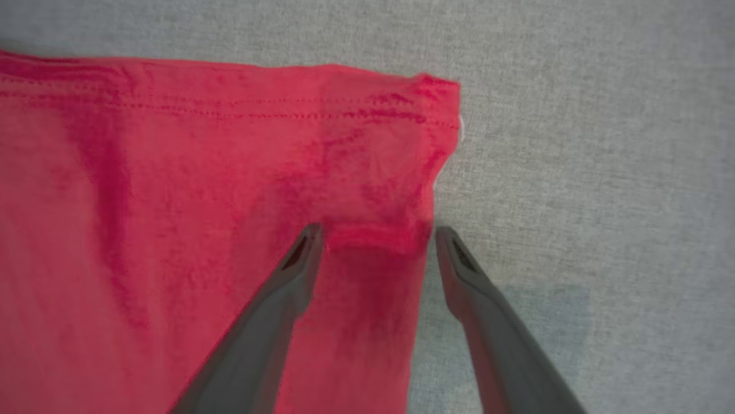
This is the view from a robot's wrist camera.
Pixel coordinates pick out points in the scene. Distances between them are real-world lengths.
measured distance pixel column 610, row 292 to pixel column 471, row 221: 7.4 cm
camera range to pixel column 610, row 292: 12.4 cm
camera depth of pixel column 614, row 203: 12.0 cm
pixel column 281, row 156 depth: 11.1 cm
